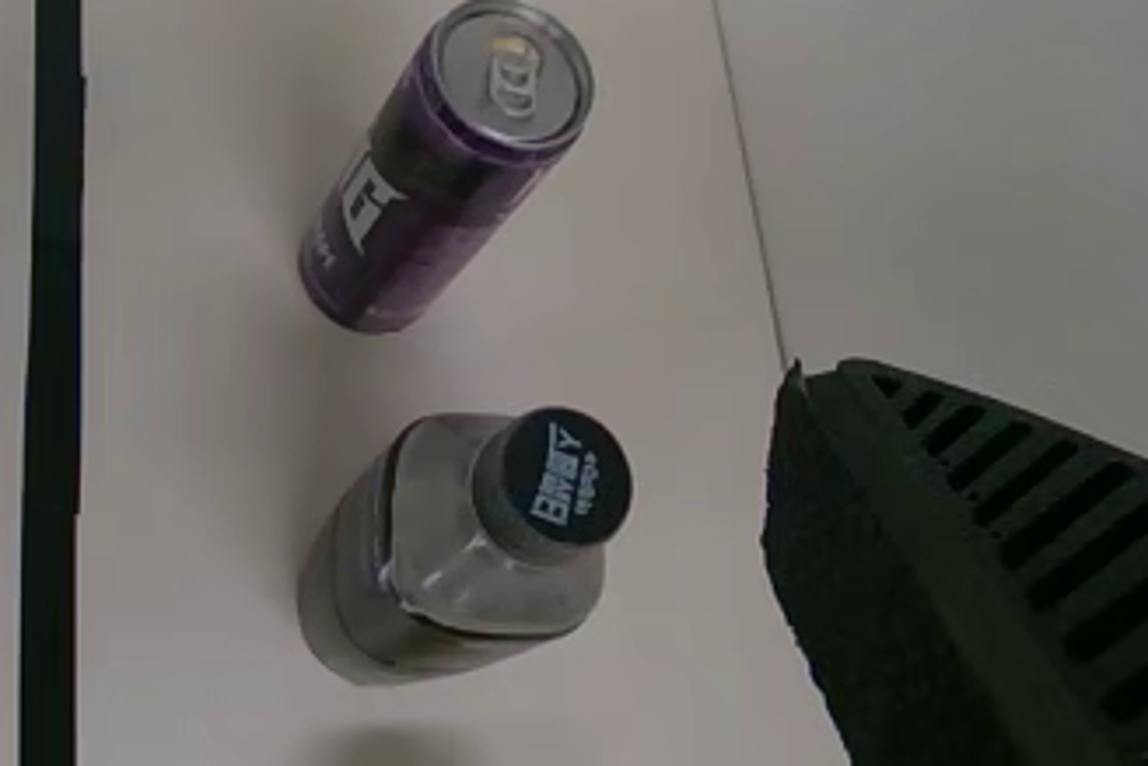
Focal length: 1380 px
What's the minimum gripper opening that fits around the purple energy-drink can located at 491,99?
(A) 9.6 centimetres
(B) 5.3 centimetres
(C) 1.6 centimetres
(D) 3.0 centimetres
(B) 5.3 centimetres
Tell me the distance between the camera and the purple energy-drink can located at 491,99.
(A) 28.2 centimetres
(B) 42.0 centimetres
(B) 42.0 centimetres
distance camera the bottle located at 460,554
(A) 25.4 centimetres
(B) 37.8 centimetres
(B) 37.8 centimetres
